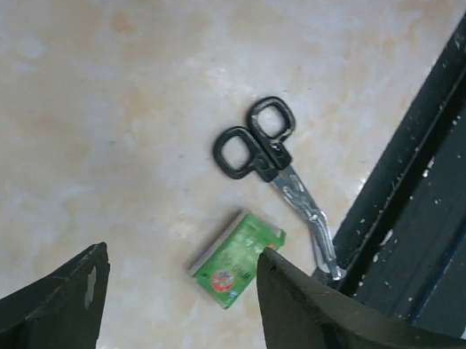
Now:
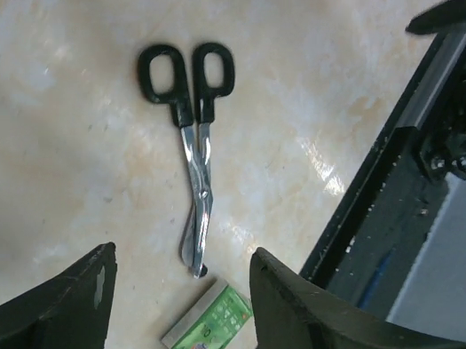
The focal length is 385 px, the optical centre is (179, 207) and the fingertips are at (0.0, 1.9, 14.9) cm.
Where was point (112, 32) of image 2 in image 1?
out of view
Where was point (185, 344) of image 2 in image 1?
[206, 271]
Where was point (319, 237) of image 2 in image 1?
[378, 161]
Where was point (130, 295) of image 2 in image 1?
[150, 228]
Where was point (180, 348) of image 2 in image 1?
[202, 275]
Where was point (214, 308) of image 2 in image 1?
[234, 237]
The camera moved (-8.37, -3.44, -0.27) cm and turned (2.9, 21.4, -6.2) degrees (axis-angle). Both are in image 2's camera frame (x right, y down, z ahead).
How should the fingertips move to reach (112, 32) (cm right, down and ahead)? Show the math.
In image 1: out of view, so can't triangulate
Depth ≈ 20.0 cm
Right of the camera = (x − centre x) × depth ÷ focal length = (112 − 179) × 20.0 ÷ 385 = -3.5 cm
Down from the camera = (y − centre y) × depth ÷ focal length = (32 − 207) × 20.0 ÷ 385 = -9.1 cm
Offset = (right, down, depth) − fingertips = (-3.5, -9.1, 20.0) − (0.0, 1.9, 14.9) = (-3.5, -11.0, 5.1) cm
If I closed now, would that point be between the fingertips? no
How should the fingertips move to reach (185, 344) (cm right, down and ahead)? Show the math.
In image 1: (206, 271)
Lens distortion: small
With the camera's turn undone = (206, 271) rotated by (-2.9, -21.4, 6.2) degrees = (49, 290)
Disparity in x = 49 − 185 = -136 px
Pixels from centre = 49 − 179 = -130 px
Depth = (focal length × move right − pixels from centre × move ahead) ÷ disparity = (385 × (-8.37) − (-130) × (-0.27)) ÷ (-136) = (-3222.45 − 35.1) ÷ (-136) = -3257.55 ÷ (-136) = 24.0 cm
Right of the camera = (x − centre x) × depth ÷ focal length = (185 − 179) × 24.0 ÷ 385 = 0.4 cm
Down from the camera = (y − centre y) × depth ÷ focal length = (344 − 207) × 24.0 ÷ 385 = 8.5 cm
Offset = (right, down, depth) − fingertips = (0.4, 8.5, 24.0) − (0.0, 1.9, 14.9) = (0.4, 6.6, 9.1) cm
If I closed now, would that point be between the fingertips? no
